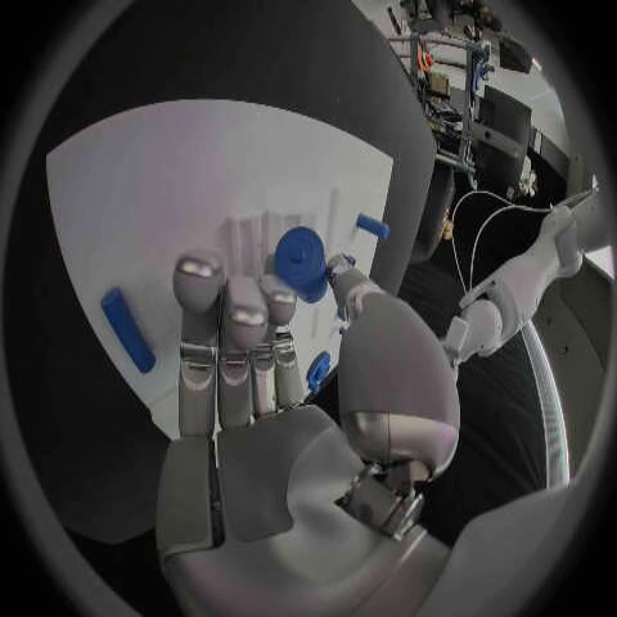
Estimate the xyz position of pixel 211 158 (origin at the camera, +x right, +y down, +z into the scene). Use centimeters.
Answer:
(-5.8, -7.6, 8.5)

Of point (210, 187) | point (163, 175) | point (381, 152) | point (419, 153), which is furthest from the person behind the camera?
point (419, 153)

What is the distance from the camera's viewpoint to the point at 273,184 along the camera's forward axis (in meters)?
0.122

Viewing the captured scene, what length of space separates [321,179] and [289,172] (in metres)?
0.039

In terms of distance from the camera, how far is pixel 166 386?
121mm

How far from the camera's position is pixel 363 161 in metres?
0.179

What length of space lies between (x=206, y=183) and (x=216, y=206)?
0.015 metres

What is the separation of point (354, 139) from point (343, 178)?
0.040 m

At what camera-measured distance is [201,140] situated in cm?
7.5

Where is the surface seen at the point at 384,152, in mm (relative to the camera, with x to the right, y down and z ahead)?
(128, -194, 211)

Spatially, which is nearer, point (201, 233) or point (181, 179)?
point (181, 179)

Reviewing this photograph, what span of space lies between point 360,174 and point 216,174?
0.172 metres

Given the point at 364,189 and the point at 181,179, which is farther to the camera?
the point at 364,189

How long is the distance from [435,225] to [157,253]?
1.509 m

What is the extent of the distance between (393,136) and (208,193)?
0.958ft

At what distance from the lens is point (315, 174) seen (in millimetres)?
144

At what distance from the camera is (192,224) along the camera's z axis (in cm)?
9.5

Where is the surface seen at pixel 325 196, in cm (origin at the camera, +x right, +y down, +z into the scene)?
(2.4, -9.2, 16.3)

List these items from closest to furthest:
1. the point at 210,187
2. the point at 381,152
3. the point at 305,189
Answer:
1. the point at 210,187
2. the point at 305,189
3. the point at 381,152

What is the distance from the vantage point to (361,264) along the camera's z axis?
283mm

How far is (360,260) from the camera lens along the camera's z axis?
27.5 centimetres

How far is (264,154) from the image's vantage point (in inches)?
4.18

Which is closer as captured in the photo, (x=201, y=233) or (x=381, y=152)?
(x=201, y=233)
